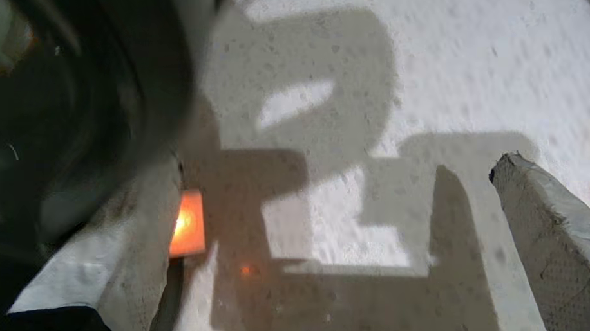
Operator: What's the depth to pixel (445, 326)? (Unit: inches) Digits only.
Robot: 5.2
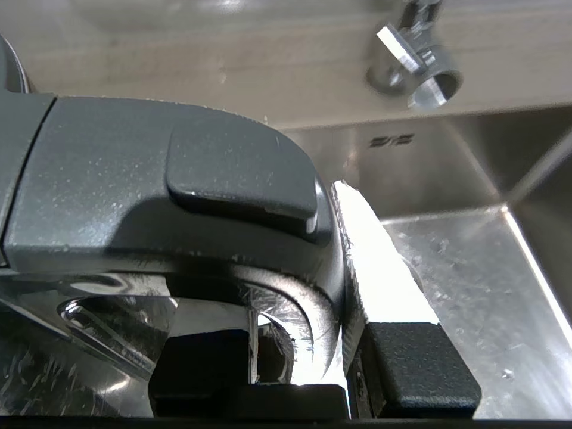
Operator: What's the depth to pixel (445, 112)? (Unit: inches) Digits only.
Robot: 15.9
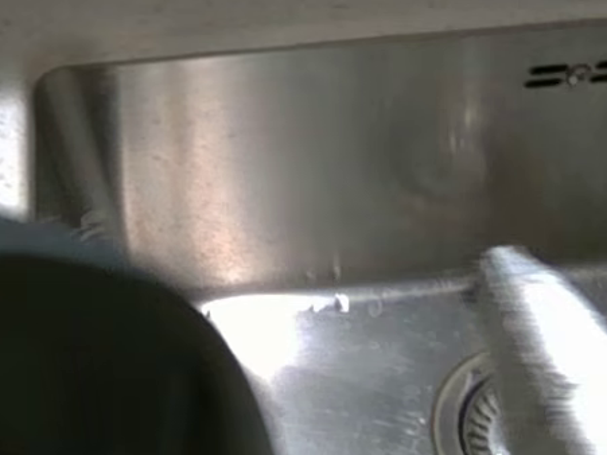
Operator: What's the depth to pixel (355, 347)? (Unit: inches) Digits only.
Robot: 21.3
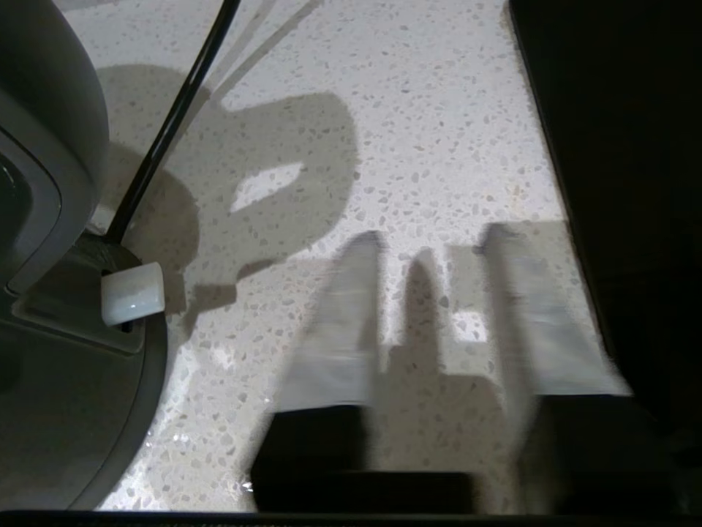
Operator: What's the depth to pixel (149, 147)? (Unit: inches) Digits only.
Robot: 9.0
